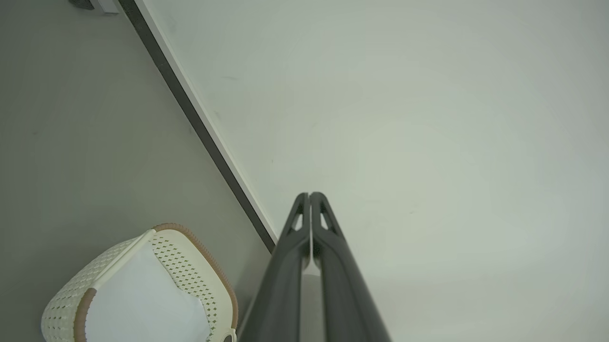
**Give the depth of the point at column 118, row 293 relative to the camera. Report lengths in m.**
0.374 metres

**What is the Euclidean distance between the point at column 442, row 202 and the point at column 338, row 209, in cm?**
34.8 centimetres

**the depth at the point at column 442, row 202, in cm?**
77.2 centimetres

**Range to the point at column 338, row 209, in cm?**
84.4 centimetres

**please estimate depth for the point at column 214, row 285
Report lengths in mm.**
512 millimetres

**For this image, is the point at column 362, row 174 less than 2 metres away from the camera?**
Yes

